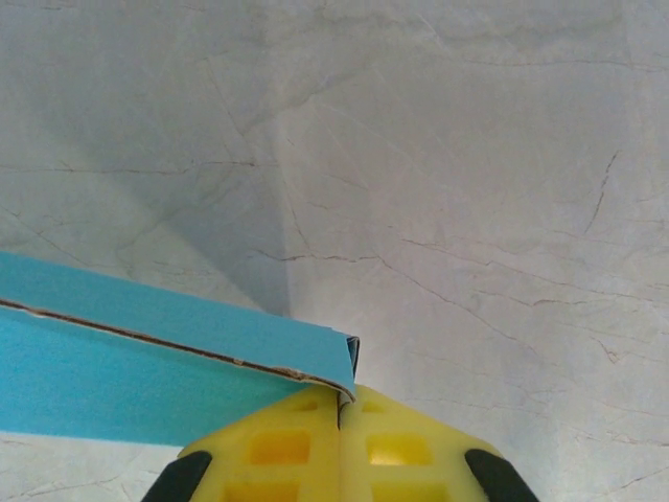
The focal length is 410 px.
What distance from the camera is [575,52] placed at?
20.9cm

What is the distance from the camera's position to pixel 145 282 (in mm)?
224

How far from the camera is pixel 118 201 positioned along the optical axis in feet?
0.71

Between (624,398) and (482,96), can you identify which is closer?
(482,96)

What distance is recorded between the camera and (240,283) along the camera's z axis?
0.22 metres

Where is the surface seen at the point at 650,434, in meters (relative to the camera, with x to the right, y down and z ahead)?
(0.185, 0.105, 0.234)

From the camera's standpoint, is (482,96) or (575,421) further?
(575,421)

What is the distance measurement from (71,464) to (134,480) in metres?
0.04

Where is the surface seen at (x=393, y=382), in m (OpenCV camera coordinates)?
(0.036, 0.073, 0.230)

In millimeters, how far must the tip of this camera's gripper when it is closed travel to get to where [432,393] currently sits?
156

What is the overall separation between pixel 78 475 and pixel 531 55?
0.34m

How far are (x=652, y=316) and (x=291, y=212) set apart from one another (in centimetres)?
20.8

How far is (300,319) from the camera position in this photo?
0.742 ft

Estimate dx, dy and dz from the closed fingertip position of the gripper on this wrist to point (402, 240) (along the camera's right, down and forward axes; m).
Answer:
(0.038, -0.042, 0.128)

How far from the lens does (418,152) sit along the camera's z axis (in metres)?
0.21

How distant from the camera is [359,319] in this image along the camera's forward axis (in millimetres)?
226

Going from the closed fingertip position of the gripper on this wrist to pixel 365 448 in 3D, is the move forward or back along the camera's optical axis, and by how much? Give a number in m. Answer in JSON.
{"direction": "back", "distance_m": 0.025}

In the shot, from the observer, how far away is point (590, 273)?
0.22 m

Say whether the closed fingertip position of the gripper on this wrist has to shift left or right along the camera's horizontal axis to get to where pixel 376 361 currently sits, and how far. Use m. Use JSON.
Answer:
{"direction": "right", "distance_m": 0.025}

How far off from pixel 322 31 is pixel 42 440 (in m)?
0.28

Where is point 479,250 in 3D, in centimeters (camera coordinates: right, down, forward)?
(8.1, -0.1, 22.1)

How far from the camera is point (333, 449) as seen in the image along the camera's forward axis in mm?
64

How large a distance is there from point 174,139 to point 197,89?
28 mm

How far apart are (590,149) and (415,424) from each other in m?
0.21
